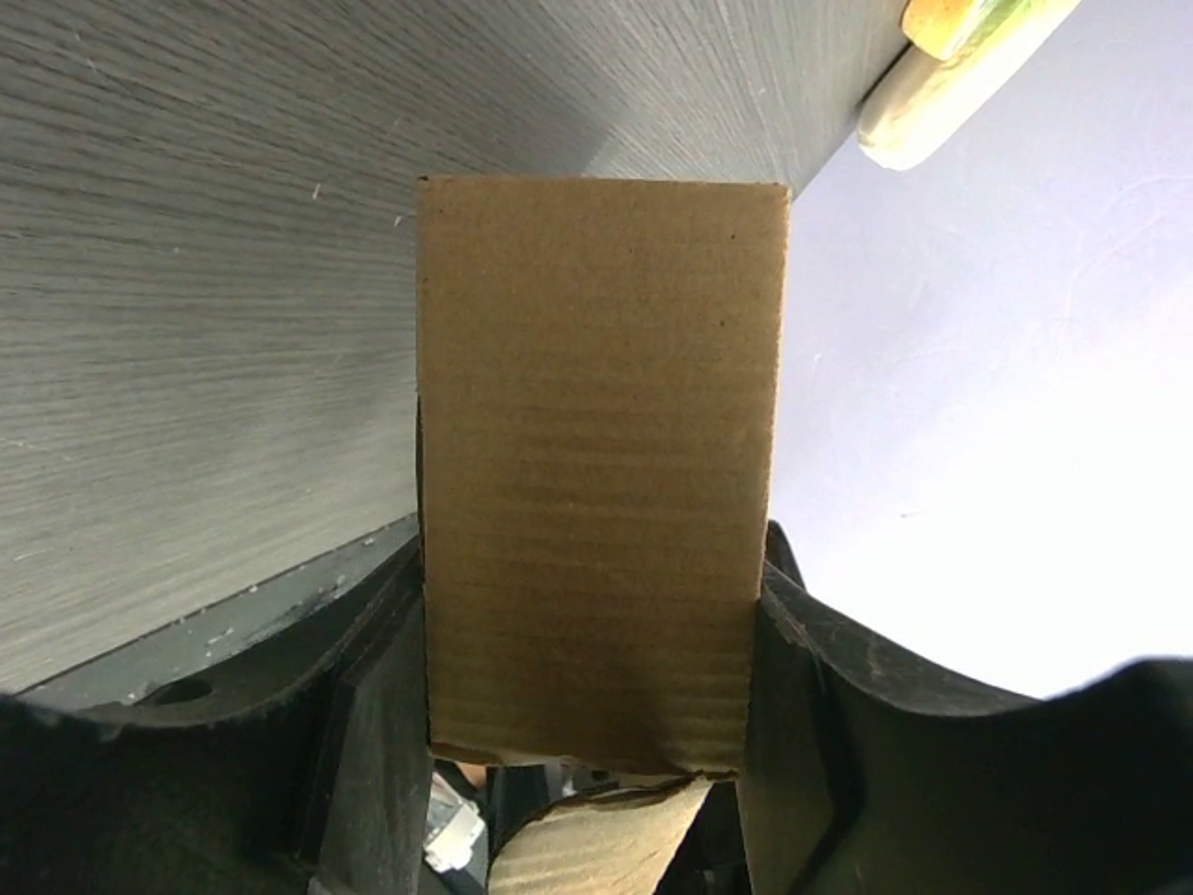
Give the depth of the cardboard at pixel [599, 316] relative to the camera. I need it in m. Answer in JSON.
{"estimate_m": 0.104}

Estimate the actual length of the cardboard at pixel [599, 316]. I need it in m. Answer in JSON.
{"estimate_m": 0.091}

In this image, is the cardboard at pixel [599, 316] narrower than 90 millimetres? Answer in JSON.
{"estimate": true}

